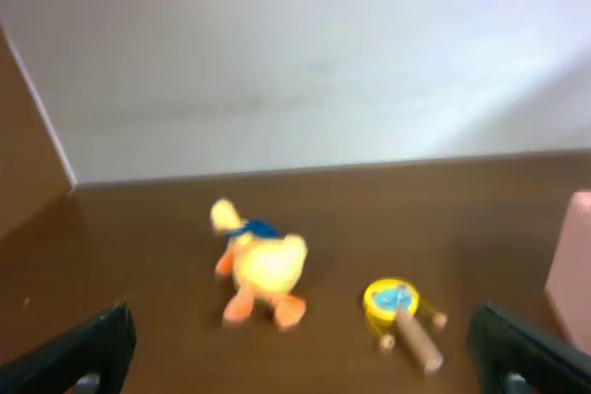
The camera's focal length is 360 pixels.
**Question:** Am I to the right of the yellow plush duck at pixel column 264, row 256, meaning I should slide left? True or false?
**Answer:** True

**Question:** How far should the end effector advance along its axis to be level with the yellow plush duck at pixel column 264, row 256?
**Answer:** 21.5 centimetres from the fingertips.

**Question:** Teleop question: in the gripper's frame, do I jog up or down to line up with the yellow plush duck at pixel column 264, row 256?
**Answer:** The gripper should go down.

